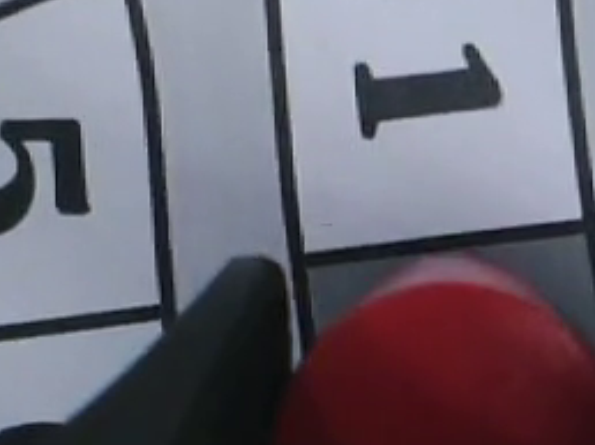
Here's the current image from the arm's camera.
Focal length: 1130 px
- Of the two, the surface at <261, 420> and the surface at <506, 104>, which is closest to the camera?
- the surface at <261, 420>
- What's the distance to the surface at <79, 208> from the camera position?
- 18.3 cm
- Out of the surface at <432, 314> and the surface at <116, 187>, which is closer in?
- the surface at <432, 314>
